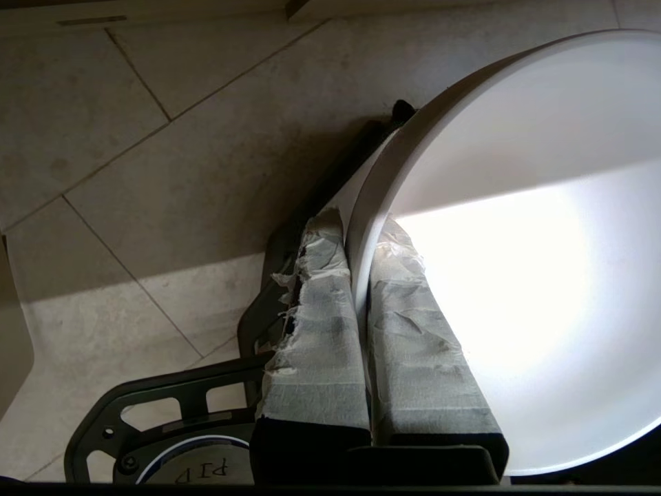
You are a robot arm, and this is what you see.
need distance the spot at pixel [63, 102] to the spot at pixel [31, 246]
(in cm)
About 21.0 centimetres apart.
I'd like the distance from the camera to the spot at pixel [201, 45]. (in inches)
The spot at pixel [201, 45] sits about 24.4 inches away.
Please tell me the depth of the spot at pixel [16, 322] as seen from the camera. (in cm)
It's roughly 58.8 centimetres from the lens.
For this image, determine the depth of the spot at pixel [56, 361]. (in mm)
The depth is 684 millimetres.
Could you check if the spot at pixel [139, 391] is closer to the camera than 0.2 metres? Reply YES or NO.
NO.
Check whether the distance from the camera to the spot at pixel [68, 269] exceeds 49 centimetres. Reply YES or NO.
YES.
